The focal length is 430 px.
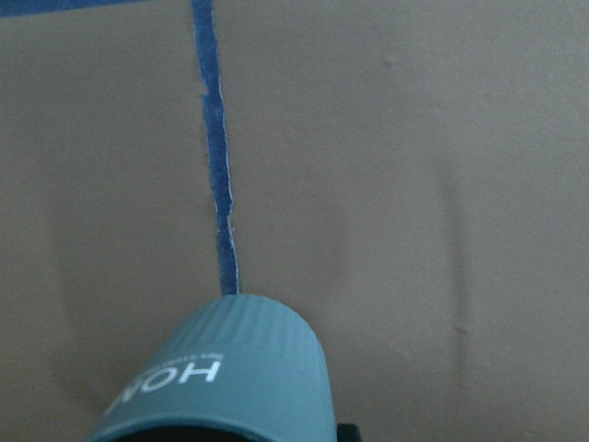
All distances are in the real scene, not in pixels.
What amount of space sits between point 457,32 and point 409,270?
106 millimetres

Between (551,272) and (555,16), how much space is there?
4.40 inches

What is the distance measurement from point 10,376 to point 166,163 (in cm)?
13.1

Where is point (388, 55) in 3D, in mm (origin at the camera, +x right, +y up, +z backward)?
(40, 71, -184)

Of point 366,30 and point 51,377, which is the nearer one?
point 366,30

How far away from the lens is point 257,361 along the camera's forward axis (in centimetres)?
12.0

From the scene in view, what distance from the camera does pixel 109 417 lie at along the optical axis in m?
0.100

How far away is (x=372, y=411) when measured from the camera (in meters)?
0.204

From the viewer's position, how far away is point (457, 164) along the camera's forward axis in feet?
0.620

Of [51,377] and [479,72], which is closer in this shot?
[479,72]

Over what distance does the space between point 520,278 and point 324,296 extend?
3.54 inches

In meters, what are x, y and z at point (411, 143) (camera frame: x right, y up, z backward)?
(0.051, 0.034, -0.188)

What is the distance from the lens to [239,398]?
0.339 feet

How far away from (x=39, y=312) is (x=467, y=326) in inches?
7.98

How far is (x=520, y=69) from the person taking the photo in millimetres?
183

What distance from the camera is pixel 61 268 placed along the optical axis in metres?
0.200

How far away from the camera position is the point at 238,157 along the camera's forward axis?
0.191 metres

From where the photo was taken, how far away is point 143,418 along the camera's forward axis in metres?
0.096

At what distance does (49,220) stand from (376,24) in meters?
0.172

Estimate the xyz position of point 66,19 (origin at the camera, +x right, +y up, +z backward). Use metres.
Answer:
(-0.101, 0.088, -0.187)
